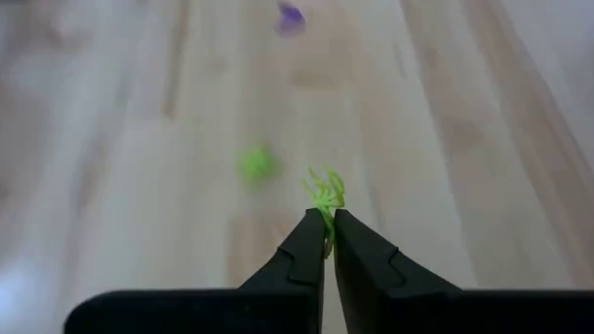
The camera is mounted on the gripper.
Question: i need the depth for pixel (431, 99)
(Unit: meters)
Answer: 0.205 m

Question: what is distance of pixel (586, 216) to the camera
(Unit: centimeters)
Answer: 16.3 cm

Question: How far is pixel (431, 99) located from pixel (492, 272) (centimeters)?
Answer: 11.0 cm

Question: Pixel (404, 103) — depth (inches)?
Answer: 8.1 in

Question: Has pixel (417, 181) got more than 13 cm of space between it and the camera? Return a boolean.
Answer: true

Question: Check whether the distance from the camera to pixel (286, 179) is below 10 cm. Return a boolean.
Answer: false

